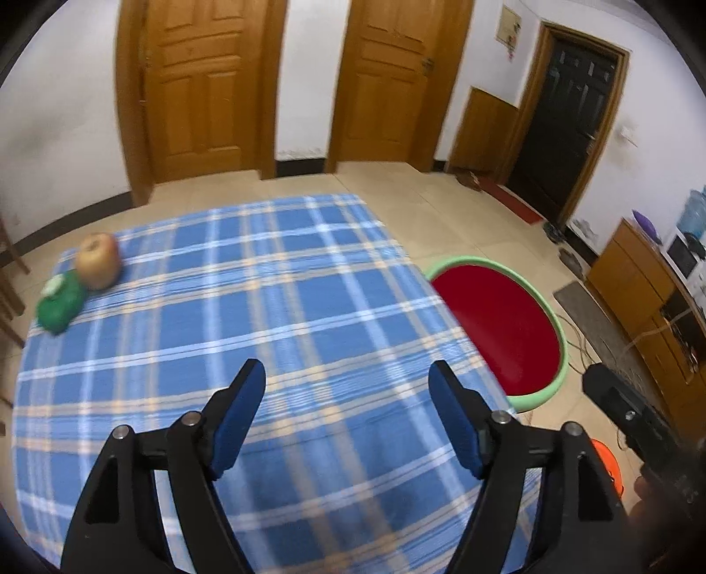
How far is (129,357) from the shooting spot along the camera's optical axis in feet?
0.618

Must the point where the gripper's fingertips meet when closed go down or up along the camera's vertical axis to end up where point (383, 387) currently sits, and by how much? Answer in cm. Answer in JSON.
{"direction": "down", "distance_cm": 4.6}

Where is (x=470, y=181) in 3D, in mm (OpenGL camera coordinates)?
(1057, 965, -2074)

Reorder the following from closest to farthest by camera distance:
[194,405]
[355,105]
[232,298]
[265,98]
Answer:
[194,405]
[232,298]
[265,98]
[355,105]

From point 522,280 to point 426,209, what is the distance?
1.377 meters

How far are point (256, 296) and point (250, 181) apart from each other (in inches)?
63.13

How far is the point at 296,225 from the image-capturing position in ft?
1.178

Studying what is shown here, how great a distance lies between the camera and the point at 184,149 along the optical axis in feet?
4.592

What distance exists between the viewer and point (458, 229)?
153.7 cm

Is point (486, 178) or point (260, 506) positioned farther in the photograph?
point (486, 178)

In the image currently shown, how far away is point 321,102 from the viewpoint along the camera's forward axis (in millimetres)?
1374

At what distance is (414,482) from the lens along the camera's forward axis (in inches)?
6.39

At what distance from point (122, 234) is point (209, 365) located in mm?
292

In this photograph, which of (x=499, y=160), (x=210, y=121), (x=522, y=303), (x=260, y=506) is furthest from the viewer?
(x=499, y=160)

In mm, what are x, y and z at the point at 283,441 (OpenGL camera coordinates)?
(-49, -110, -174)

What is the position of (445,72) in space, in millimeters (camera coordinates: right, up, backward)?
(731, 1690, -1482)

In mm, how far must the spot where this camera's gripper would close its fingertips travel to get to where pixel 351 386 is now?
95

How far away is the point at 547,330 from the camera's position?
33.4 cm

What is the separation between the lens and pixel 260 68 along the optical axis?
3.845 feet

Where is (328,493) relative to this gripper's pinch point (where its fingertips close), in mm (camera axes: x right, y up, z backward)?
(-14, -106, -21)

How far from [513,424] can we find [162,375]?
9.78 inches

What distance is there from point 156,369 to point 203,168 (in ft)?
6.094

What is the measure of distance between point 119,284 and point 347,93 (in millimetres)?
1714

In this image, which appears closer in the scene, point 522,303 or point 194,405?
point 194,405

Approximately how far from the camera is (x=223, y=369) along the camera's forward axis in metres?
0.206

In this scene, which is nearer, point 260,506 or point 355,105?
point 260,506

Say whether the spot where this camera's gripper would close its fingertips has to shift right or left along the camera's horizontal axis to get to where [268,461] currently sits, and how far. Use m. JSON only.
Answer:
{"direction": "left", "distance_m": 0.058}
